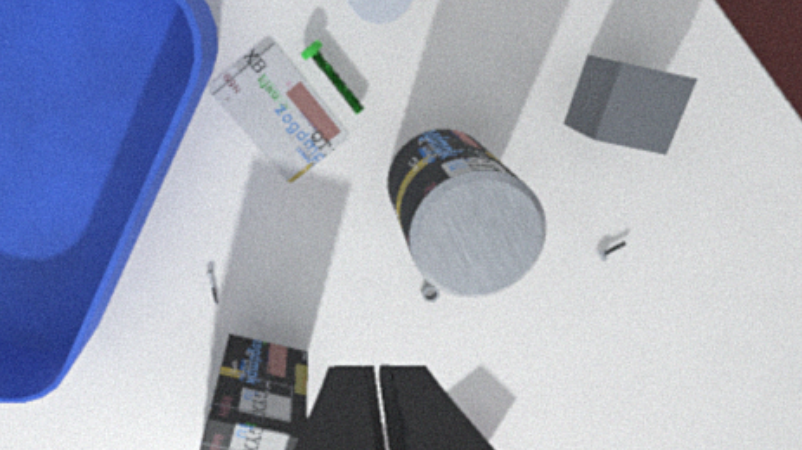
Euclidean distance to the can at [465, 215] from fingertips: 7.9 inches
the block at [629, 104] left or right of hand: right
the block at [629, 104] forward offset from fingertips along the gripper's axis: 9.9 inches
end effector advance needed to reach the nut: 11.6 inches
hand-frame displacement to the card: 1.7 inches to the left, 0.1 inches up, 11.6 inches forward
